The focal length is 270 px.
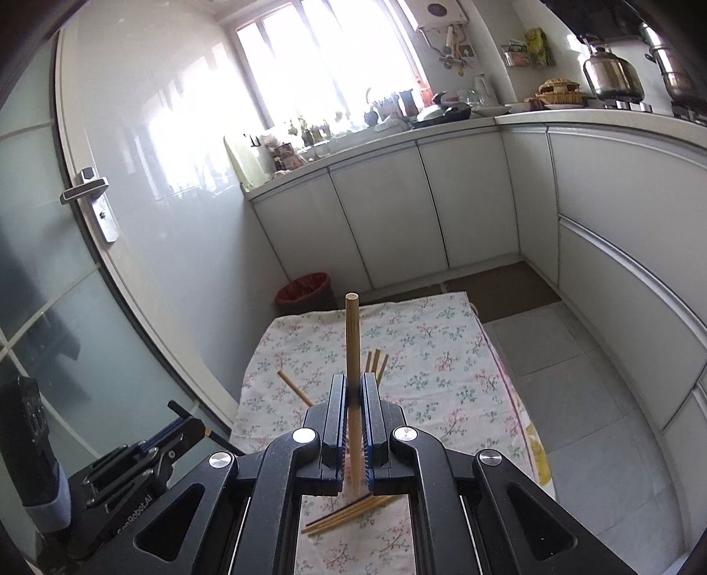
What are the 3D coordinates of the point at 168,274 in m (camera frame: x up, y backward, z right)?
(0.046, -0.627, -0.505)

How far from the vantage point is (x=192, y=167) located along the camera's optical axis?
0.806 meters

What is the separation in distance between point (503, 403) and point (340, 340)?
0.447 m

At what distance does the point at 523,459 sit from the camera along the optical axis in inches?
11.54

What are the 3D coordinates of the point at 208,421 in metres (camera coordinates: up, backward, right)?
(-0.293, -0.499, -0.327)

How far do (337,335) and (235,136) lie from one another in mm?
1109

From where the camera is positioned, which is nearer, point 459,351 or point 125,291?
point 125,291

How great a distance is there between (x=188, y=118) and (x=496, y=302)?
4.979ft

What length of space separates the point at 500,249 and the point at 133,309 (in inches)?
56.71

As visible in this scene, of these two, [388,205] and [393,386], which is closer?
[393,386]

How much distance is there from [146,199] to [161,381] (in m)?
0.498

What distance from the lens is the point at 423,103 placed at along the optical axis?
1.365 metres

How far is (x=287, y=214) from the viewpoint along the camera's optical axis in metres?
1.212

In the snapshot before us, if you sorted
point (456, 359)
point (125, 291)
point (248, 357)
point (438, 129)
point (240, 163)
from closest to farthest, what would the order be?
point (125, 291) < point (456, 359) < point (248, 357) < point (438, 129) < point (240, 163)

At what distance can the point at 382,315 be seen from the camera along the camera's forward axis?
75.3 centimetres

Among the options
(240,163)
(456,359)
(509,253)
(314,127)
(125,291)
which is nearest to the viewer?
(125,291)

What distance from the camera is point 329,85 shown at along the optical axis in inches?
55.53

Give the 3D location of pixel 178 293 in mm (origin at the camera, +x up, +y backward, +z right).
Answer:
(-8, -649, -483)

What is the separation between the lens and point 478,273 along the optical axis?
4.345 feet

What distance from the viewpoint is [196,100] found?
85.2 centimetres

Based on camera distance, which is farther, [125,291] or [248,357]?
[248,357]

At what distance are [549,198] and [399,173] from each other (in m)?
0.623

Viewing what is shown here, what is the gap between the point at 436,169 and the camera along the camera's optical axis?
107.0cm
